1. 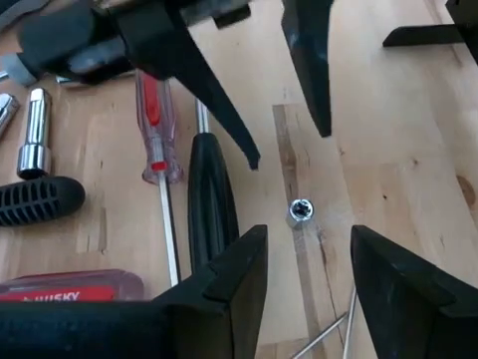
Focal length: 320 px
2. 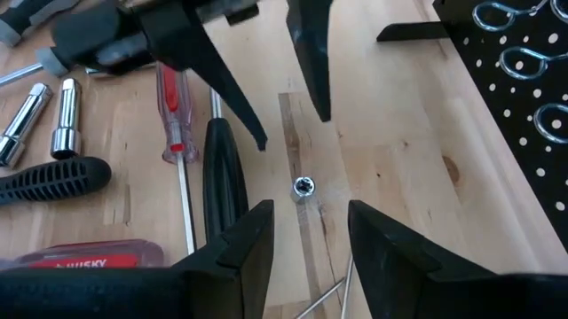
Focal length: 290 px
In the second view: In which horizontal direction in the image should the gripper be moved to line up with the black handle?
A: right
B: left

B: left

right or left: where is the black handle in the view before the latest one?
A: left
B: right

A: left

